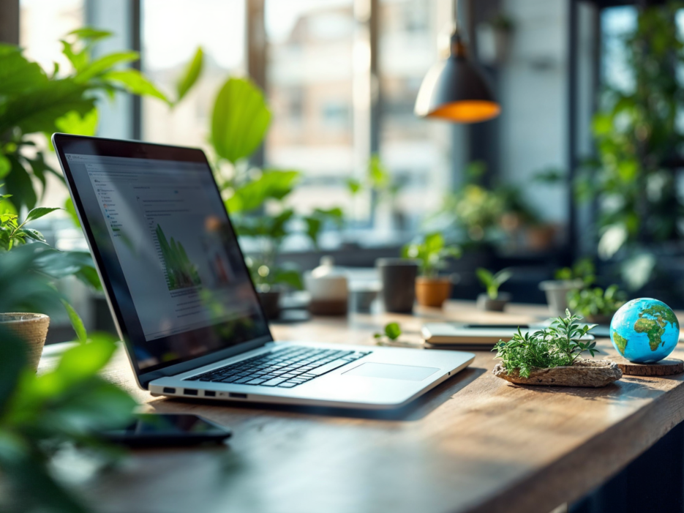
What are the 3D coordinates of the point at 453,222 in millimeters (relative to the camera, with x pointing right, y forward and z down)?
(764, 4685, -230)

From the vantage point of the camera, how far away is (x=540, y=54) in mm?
5099

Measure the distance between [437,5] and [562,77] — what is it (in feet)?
3.49

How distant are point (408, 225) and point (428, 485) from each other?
160 inches

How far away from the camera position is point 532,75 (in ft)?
17.0

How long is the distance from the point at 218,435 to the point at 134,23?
2546mm

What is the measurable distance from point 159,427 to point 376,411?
22cm

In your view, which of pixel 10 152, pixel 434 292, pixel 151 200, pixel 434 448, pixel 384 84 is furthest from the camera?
pixel 384 84

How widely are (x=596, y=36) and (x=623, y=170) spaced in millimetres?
1297

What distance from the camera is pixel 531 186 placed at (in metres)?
5.24

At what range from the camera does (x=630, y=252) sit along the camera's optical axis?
12.4ft

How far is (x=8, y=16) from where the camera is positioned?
2248 mm

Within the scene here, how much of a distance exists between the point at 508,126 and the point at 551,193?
0.62 metres

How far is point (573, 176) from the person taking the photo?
478 centimetres

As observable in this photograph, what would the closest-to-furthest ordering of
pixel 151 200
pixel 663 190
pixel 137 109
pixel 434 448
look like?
pixel 434 448
pixel 151 200
pixel 137 109
pixel 663 190

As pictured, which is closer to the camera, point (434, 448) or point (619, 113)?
point (434, 448)

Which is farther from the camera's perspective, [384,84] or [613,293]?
[384,84]

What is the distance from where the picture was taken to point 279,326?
1.44 meters

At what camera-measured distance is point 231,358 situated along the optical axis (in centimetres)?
96

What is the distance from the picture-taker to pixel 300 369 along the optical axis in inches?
33.8

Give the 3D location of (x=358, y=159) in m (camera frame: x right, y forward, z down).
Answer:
(0.11, 4.37, -0.62)

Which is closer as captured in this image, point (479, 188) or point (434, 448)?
point (434, 448)

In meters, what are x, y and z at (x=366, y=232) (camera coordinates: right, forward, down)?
(0.16, 4.40, -0.16)
